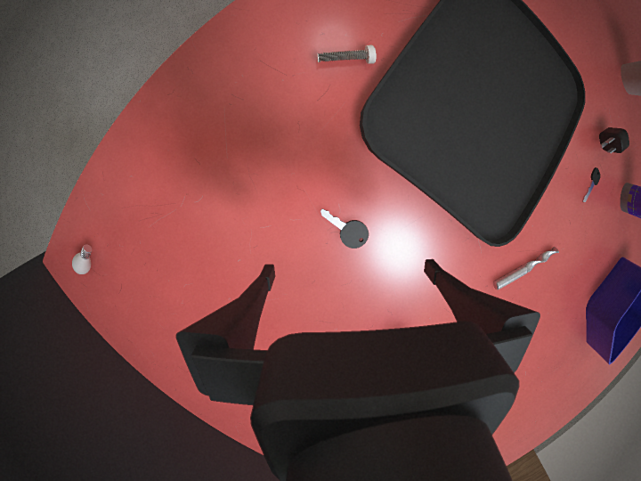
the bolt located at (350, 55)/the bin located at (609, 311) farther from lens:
bin
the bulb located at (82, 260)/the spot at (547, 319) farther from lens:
spot at (547, 319)
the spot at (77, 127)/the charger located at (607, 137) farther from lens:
spot at (77, 127)
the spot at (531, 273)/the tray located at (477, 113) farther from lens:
spot at (531, 273)
